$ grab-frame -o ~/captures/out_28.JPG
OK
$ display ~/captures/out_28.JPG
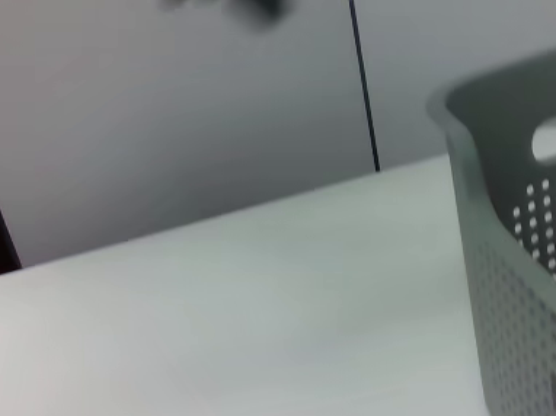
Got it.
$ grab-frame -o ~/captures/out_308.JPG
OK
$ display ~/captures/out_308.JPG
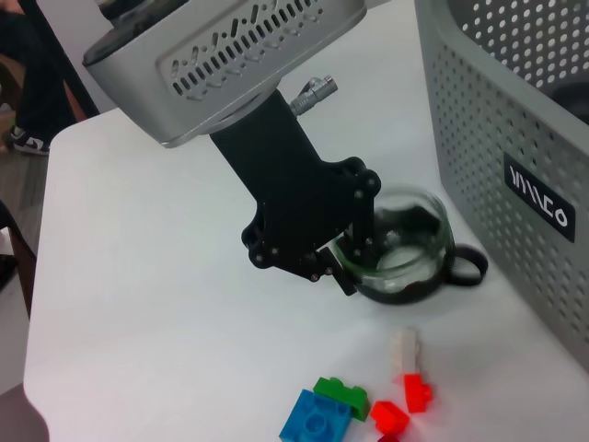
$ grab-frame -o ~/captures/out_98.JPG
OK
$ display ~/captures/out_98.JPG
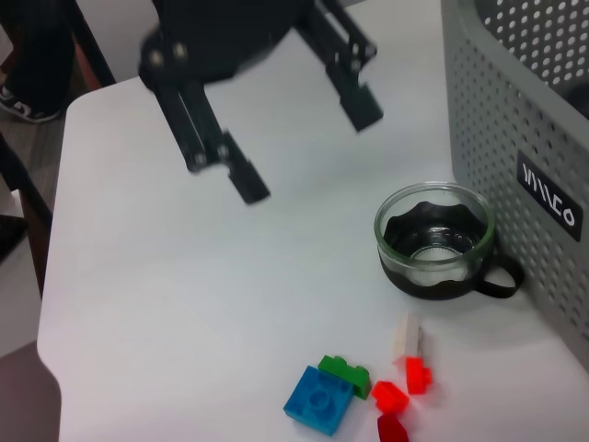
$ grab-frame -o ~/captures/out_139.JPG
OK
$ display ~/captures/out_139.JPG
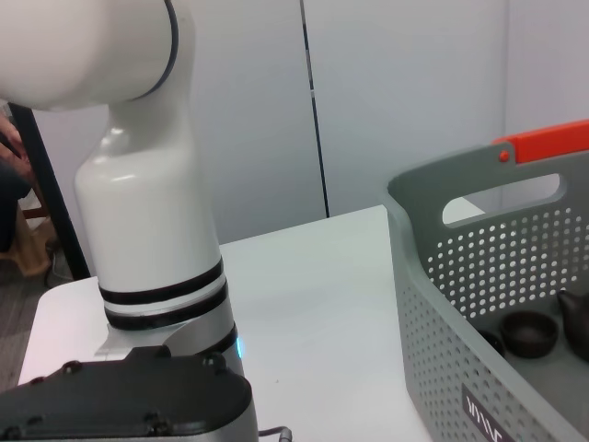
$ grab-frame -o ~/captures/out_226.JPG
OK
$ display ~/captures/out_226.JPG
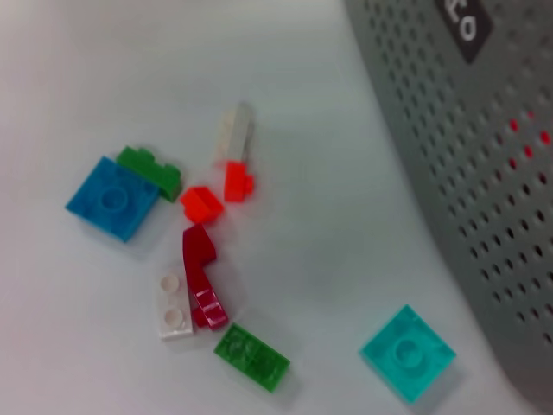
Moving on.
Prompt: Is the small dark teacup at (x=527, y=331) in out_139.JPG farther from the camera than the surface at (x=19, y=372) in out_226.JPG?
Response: yes

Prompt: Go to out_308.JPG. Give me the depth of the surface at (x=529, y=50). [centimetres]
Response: about 42.9 cm

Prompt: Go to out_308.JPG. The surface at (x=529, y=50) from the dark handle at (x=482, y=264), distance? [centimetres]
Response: about 17.7 cm

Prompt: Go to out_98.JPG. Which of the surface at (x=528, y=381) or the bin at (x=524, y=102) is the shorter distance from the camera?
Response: the bin at (x=524, y=102)

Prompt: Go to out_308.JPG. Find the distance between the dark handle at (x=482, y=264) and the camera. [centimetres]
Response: about 37.1 cm

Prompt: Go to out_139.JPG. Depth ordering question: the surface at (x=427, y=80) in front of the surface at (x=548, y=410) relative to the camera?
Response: no

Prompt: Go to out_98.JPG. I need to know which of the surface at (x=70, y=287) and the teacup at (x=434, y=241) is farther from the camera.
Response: the surface at (x=70, y=287)

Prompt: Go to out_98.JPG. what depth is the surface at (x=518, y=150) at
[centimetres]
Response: about 29.7 cm

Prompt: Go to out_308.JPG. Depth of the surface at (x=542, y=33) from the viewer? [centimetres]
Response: about 42.5 cm

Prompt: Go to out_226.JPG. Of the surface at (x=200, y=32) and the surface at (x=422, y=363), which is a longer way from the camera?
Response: the surface at (x=200, y=32)

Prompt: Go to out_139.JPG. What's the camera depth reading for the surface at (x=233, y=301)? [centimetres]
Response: about 64.7 cm

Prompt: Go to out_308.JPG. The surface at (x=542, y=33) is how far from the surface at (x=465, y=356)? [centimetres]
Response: about 25.4 cm

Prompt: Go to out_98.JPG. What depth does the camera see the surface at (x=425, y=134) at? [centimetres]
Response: about 50.2 cm

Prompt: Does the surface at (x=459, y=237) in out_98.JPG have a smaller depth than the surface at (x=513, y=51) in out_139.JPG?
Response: yes

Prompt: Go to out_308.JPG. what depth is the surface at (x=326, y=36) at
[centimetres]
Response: about 21.4 cm

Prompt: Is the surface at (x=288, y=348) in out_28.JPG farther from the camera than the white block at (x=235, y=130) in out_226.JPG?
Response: yes

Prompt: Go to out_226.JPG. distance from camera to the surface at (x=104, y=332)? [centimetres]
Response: about 24.2 cm

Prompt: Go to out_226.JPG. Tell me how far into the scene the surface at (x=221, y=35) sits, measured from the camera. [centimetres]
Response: about 30.1 cm

